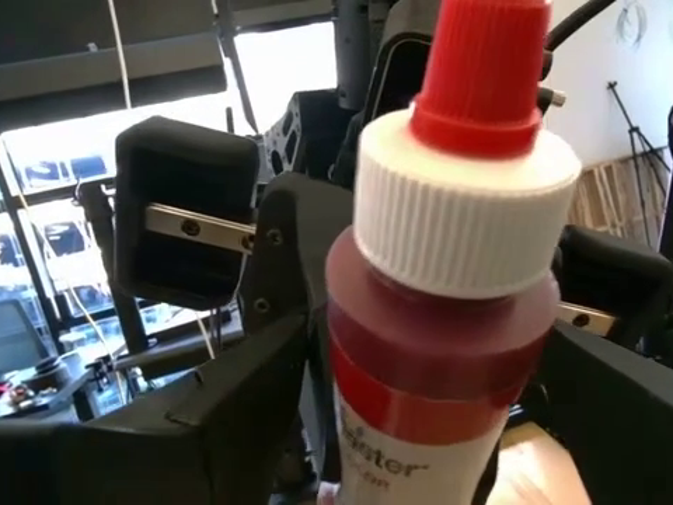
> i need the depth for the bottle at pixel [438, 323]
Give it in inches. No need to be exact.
2 inches.
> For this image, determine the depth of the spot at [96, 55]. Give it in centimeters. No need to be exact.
296 centimeters.
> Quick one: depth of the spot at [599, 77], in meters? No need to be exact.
3.15 meters.
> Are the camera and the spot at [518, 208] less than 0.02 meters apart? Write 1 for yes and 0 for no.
0
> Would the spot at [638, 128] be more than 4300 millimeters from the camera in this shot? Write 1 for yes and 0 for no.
0
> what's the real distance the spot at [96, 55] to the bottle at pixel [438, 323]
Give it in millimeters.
3496 millimeters.
